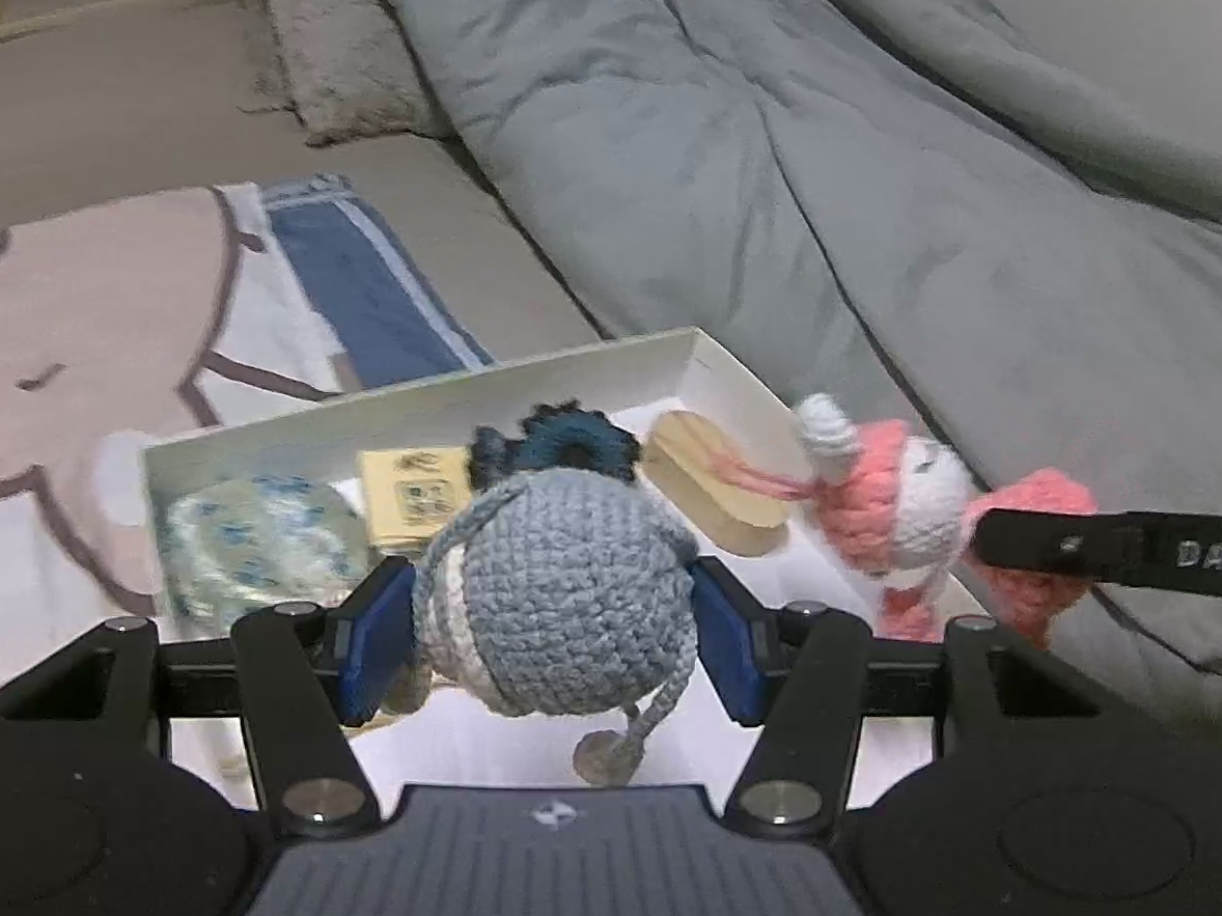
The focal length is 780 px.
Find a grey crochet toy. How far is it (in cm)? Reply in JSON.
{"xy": [556, 589], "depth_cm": 12.8}
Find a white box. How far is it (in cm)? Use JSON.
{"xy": [677, 369], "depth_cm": 46.2}
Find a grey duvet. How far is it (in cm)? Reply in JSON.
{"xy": [758, 126], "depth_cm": 51.5}
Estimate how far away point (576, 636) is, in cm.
12.6
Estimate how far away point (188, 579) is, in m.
0.28
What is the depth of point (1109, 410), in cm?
31.5
